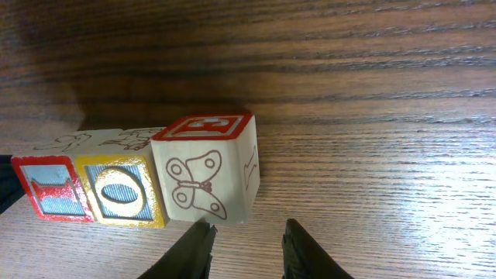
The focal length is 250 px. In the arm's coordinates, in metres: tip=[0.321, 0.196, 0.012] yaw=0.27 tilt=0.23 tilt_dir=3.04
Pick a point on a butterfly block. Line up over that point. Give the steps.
Butterfly block: pixel (205, 154)
Going straight down, the gripper lands at: (255, 199)
Gap right in the image ≈ -0.010 m
Gap up in the image ≈ 0.035 m
Image right, in the arm's axes = (cos(yaw), sin(yaw)) = (cos(0.27), sin(0.27)) = (0.964, 0.267)
Image up, in the arm's axes = (-sin(yaw), cos(yaw)) = (-0.267, 0.964)
Move = gap right × image right + gap up × image up = -0.010 × (0.964, 0.267) + 0.035 × (-0.267, 0.964) = (-0.019, 0.031) m
Target = tip + move = (0.321, 0.196) + (-0.019, 0.031) = (0.302, 0.227) m
Length of the move = √((-0.019)² + 0.031²) = 0.036 m
Lined up before moving (within 0.02 m)? 0.036 ≥ 0.02, so no
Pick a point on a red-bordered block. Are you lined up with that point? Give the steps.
Red-bordered block: pixel (214, 127)
Going straight down, the gripper lands at: (255, 199)
Gap right in the image ≈ -0.012 m
Gap up in the image ≈ 0.041 m
Image right, in the arm's axes = (cos(yaw), sin(yaw)) = (cos(0.27), sin(0.27)) = (0.964, 0.267)
Image up, in the arm's axes = (-sin(yaw), cos(yaw)) = (-0.267, 0.964)
Move = gap right × image right + gap up × image up = -0.012 × (0.964, 0.267) + 0.041 × (-0.267, 0.964) = (-0.023, 0.036) m
Target = tip + move = (0.321, 0.196) + (-0.023, 0.036) = (0.298, 0.232) m
Length of the move = √((-0.023)² + 0.036²) = 0.043 m
Lined up (within 0.02 m)? 0.043 ≥ 0.02, so no
